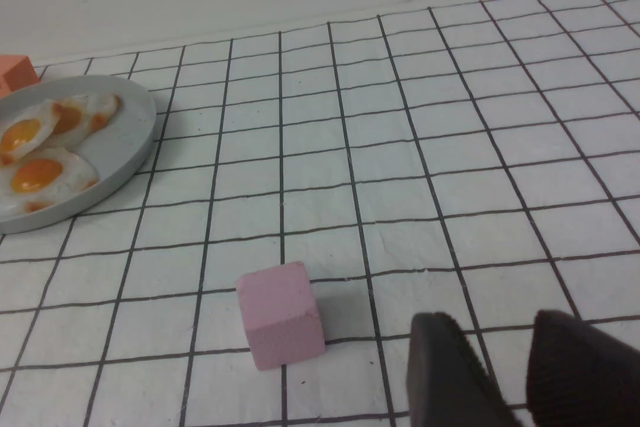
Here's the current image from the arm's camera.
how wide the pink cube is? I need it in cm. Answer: 3
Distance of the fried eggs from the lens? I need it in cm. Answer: 40
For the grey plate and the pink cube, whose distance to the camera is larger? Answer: grey plate
